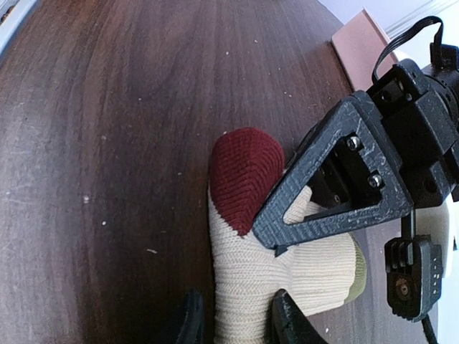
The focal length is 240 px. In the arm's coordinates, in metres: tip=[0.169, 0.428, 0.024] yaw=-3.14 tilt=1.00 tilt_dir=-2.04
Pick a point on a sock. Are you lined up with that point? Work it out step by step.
Sock: at (323, 272)
Where the gripper would land if it went straight down: (236, 300)
Gap right in the picture ~ 0.066 m
Gap up in the picture ~ 0.009 m
Picture right, in the arm's axes = (cos(yaw), sin(yaw)) = (cos(-3.14), sin(-3.14)) = (-1.000, -0.002)
Picture up, in the arm's axes = (-sin(yaw), cos(yaw)) = (0.002, -1.000)
Move = gap right * picture right + gap up * picture up = 0.066 * (-1.000, -0.002) + 0.009 * (0.002, -1.000) = (-0.066, -0.009) m
Target = tip + move = (0.169, 0.428) + (-0.066, -0.009) = (0.103, 0.419) m
Length of the move = sqrt((-0.066)**2 + (-0.009)**2) = 0.067 m
Lined up (within 0.02 m)? 0.067 >= 0.02, so no
